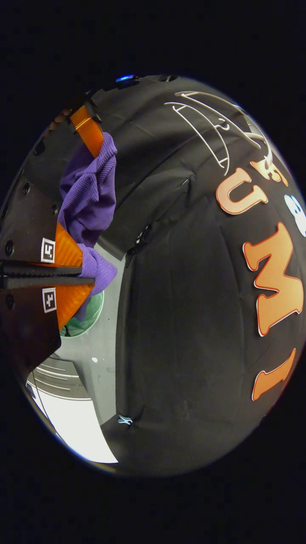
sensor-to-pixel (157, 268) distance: 31.6 inches
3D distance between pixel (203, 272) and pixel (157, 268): 13.1 inches
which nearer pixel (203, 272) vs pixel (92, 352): pixel (203, 272)
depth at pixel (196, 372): 17.2 inches
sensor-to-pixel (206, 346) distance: 17.6 inches
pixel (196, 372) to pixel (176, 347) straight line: 6.6 inches
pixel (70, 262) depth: 3.7 inches
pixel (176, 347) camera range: 21.8 inches
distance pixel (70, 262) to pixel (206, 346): 22.5 inches
